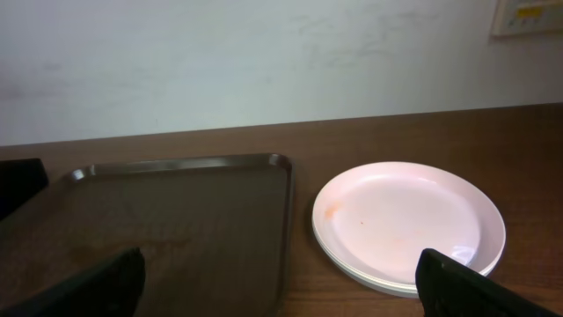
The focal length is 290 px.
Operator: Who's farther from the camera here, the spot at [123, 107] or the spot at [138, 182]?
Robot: spot at [123, 107]
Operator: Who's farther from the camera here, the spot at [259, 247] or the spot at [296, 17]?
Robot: spot at [296, 17]
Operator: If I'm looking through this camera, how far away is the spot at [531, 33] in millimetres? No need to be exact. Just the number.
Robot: 503
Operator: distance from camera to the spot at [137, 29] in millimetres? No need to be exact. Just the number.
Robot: 549
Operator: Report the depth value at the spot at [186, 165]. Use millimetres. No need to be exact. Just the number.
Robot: 501
